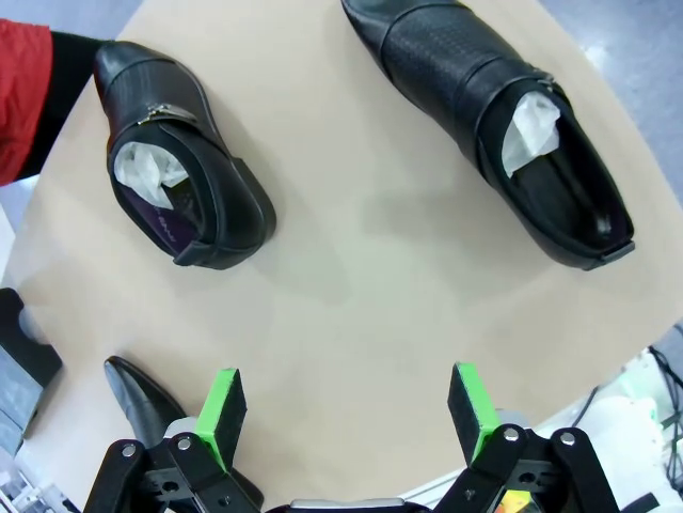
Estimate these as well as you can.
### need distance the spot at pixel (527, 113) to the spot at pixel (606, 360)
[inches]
Best guess: 9.6 inches.

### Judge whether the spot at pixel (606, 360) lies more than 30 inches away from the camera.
No.

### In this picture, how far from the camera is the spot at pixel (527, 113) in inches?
Maybe 7.4 inches.

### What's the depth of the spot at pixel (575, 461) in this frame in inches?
Roughly 2.9 inches.

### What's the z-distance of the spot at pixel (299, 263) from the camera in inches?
I'd say 13.2 inches.

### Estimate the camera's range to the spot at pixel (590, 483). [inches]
Approximately 2.6 inches.

